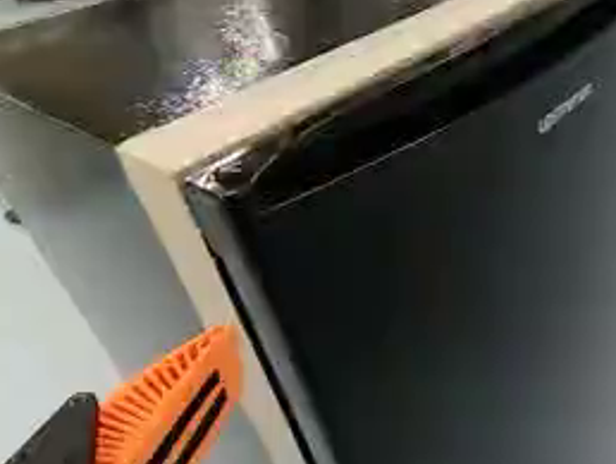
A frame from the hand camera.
Q: Let me know the depth of the spot at pixel (512, 367).
A: Roughly 0.398 metres.
Q: Is it the spot at pixel (552, 192) or the spot at pixel (335, 391) that's farther from the camera?
A: The spot at pixel (552, 192).
Q: Please report the distance between the lens and the spot at pixel (598, 391).
A: Roughly 0.549 metres.
Q: Along the viewing direction, how far away is the spot at pixel (311, 407)?
A: Roughly 0.286 metres.
Q: How far from the spot at pixel (20, 259) is the spot at pixel (311, 407)?
A: Roughly 1.835 metres.
